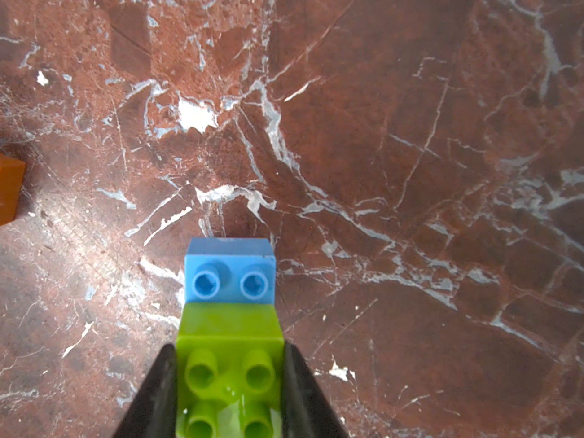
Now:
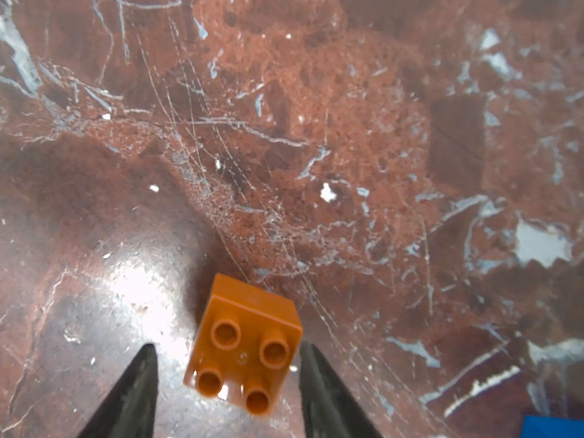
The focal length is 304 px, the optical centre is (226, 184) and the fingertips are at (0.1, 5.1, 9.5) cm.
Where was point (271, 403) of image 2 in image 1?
out of view
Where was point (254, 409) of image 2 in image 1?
out of view
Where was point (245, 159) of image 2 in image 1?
out of view
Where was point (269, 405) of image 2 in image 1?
out of view
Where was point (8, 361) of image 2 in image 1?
out of view
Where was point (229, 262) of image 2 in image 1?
out of view
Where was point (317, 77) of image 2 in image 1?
out of view
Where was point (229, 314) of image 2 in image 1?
out of view
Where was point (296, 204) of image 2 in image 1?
[20, 88]
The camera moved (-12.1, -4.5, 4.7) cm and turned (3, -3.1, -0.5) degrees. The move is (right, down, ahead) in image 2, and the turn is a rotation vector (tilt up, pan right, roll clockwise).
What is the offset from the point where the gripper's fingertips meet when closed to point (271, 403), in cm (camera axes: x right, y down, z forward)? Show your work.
Match in image 1: out of view, so can't triangulate
Estimated depth ~ 9.7 cm
Right of the camera ~ 1.4 cm
Down from the camera ~ 6.5 cm
Offset = (right, down, depth) - fingertips = (1.4, 6.5, 9.7) - (0.1, 5.1, 9.5) = (1.3, 1.4, 0.2) cm
If I closed now, would that point be between the fingertips? maybe
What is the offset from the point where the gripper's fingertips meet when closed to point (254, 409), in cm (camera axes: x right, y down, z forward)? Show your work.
Match in image 1: out of view, so can't triangulate
Estimated depth ~ 9.7 cm
Right of the camera ~ 0.9 cm
Down from the camera ~ 6.7 cm
Offset = (right, down, depth) - fingertips = (0.9, 6.7, 9.7) - (0.1, 5.1, 9.5) = (0.8, 1.6, 0.2) cm
If I closed now, would that point be between the fingertips? maybe
